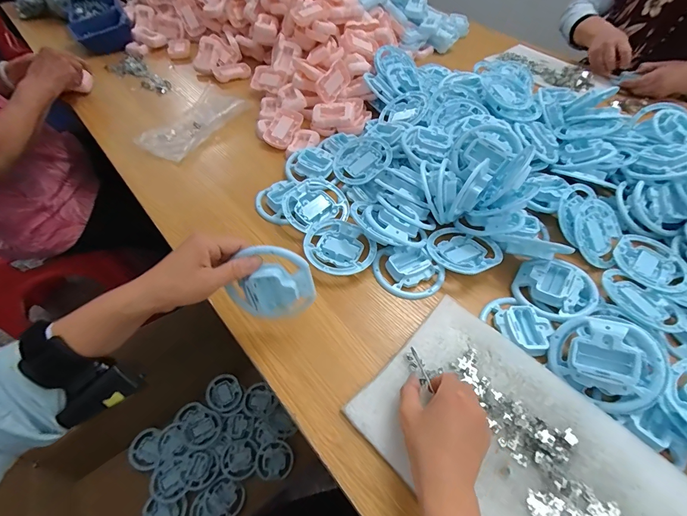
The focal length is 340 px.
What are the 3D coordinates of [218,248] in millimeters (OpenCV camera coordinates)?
(-125, -9, 337)

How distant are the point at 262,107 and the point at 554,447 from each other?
757 millimetres

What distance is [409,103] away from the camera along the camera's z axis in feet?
2.262

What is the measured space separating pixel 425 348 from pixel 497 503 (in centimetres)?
16.1

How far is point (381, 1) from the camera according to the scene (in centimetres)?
89.3

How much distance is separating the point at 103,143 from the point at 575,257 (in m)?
0.854

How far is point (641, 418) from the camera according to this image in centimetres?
37.4

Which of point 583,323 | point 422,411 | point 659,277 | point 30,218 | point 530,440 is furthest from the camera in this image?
point 30,218

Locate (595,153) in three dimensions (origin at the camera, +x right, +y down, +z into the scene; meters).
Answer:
(0.428, -0.177, 0.570)

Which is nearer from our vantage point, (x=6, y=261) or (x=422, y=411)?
(x=422, y=411)

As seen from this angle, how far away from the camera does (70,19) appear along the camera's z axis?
906 millimetres

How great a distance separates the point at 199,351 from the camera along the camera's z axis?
38.70 inches

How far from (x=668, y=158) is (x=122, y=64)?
113.9cm

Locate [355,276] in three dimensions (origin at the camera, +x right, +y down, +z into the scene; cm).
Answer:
(1.6, 2.6, 47.6)

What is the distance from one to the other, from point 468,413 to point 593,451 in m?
0.172

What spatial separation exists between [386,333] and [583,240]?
336mm

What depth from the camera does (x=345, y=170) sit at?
1.995 ft

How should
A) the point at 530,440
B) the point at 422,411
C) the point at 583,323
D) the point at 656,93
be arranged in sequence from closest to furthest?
the point at 422,411, the point at 530,440, the point at 583,323, the point at 656,93

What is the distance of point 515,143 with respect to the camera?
1.727ft

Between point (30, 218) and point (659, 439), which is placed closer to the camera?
point (659, 439)

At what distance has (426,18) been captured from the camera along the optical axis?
944 millimetres

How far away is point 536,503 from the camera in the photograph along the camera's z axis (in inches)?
12.78

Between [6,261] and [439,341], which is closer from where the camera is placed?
[439,341]
